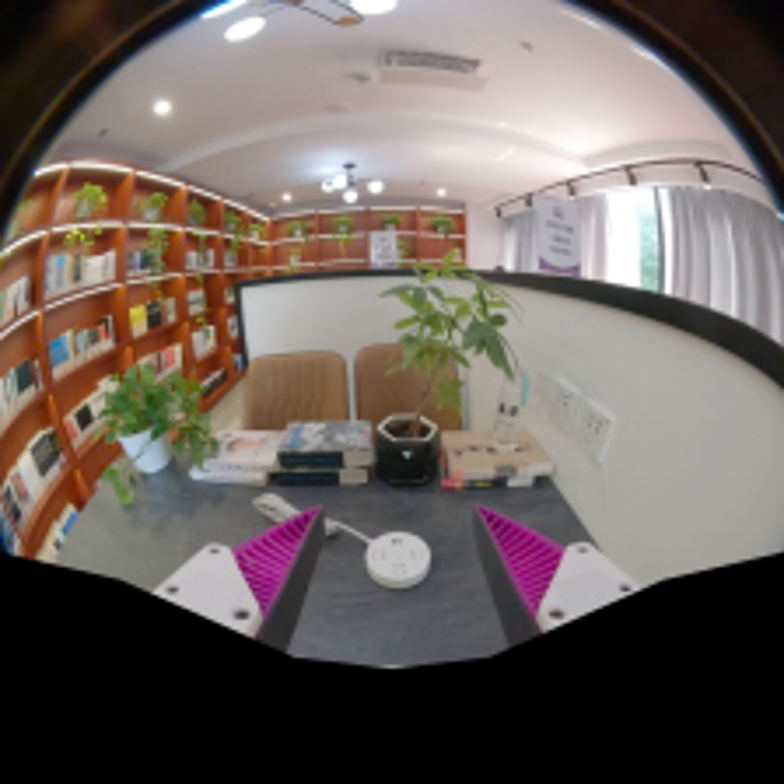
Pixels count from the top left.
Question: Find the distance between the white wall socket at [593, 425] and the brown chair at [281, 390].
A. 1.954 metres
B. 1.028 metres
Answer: B. 1.028 metres

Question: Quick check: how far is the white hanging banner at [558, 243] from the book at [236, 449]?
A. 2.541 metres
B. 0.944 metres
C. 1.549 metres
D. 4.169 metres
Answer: B. 0.944 metres

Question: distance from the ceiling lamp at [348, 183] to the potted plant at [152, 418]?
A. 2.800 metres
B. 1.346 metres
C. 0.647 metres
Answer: A. 2.800 metres

